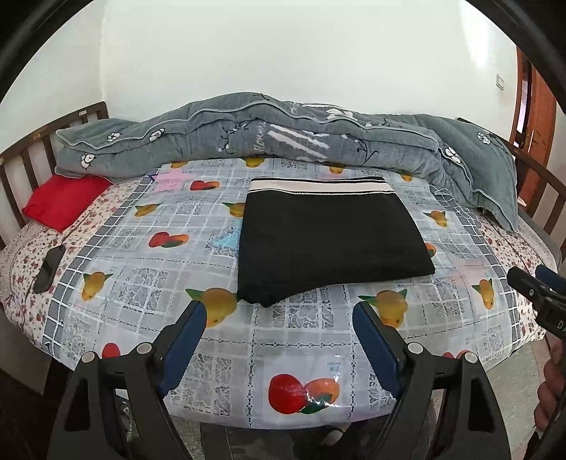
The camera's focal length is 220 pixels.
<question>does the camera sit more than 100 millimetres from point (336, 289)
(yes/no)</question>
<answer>Yes.</answer>
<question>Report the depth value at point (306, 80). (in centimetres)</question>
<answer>68 centimetres or so.</answer>
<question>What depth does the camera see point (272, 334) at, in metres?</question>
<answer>It's about 0.25 metres away.</answer>
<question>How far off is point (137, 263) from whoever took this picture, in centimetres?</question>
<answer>32 centimetres, roughly.</answer>
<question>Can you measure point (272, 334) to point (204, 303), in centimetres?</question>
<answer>Around 10 centimetres, point to point.</answer>
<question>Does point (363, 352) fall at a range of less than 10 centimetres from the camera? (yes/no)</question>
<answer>No.</answer>
